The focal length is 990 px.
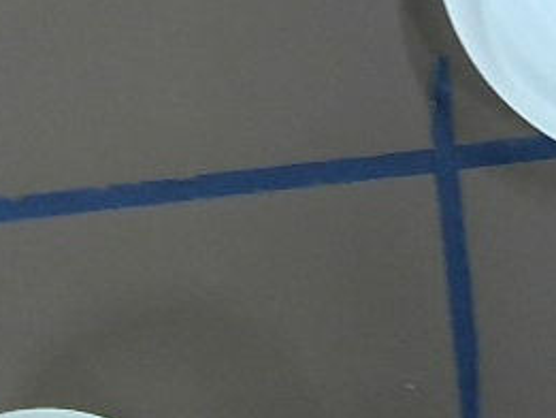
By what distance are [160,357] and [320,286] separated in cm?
6.6

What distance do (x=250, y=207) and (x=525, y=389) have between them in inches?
4.97

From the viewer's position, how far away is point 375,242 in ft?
1.257

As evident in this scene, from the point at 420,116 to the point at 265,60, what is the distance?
65 millimetres

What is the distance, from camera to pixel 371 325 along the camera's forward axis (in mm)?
383

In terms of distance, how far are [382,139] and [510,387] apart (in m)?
0.107

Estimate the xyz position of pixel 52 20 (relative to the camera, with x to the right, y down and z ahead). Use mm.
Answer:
(-88, -73, 384)

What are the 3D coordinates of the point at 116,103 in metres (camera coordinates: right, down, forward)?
(-0.063, -0.041, 0.384)

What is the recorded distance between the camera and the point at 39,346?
384 mm

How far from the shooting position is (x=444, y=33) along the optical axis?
38.4 cm

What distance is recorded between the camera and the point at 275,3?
384mm

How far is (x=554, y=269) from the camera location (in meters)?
0.383

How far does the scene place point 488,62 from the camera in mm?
371

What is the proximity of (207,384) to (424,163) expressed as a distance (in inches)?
4.66

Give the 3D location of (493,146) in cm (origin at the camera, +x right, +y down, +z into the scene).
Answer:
(8.4, -2.5, 38.3)

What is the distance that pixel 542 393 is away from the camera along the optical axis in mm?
383

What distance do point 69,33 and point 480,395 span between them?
0.693 ft

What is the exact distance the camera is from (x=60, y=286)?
38.4cm
